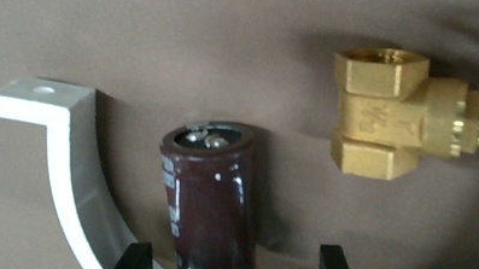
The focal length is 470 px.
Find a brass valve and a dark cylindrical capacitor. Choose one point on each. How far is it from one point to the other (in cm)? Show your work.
Brass valve: at (402, 113), depth ≈ 12.7 cm
Dark cylindrical capacitor: at (206, 156), depth ≈ 13.7 cm
Gap in the image plane ≈ 5.6 cm
Depth gap = 13.7 - 12.7 = 1.0 cm
Distance = sqrt(gap in the image plane^2 + depth gap^2) = sqrt(5.6^2 + 1.0^2) = 5.7 cm
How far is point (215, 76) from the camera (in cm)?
15.6
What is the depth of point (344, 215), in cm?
16.5
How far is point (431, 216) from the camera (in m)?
0.16
